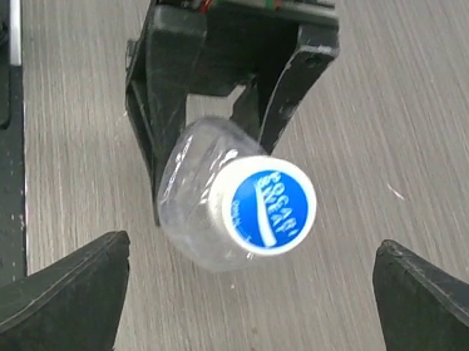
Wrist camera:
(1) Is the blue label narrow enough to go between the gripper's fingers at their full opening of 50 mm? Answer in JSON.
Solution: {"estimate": true}
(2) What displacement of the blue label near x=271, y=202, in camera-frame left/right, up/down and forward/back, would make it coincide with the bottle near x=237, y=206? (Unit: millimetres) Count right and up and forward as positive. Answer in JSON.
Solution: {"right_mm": -10, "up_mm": -1, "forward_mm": -1}
